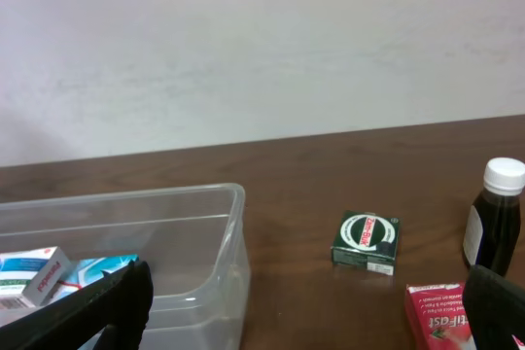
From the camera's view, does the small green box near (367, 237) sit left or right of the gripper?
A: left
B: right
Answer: B
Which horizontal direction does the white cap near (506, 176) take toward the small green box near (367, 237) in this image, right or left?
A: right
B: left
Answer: B
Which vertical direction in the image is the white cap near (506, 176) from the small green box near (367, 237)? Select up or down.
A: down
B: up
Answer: B
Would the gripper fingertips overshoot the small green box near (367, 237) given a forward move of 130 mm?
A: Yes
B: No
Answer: B
